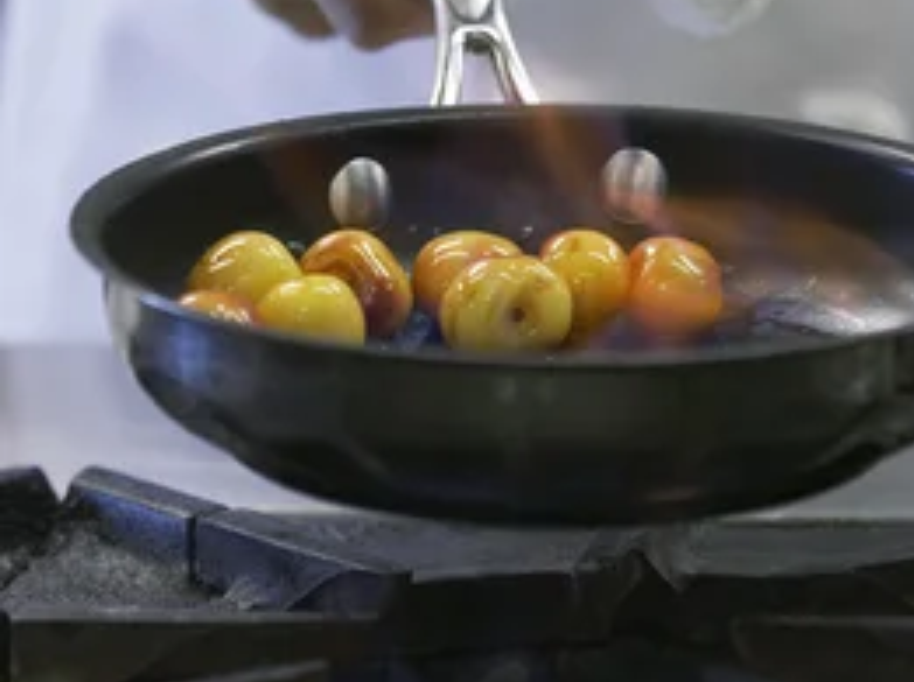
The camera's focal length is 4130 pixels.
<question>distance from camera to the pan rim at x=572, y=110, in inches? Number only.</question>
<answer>41.4</answer>
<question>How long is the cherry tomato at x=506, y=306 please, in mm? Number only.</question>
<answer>32</answer>
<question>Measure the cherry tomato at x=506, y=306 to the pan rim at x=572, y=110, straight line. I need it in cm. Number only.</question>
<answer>8.5</answer>
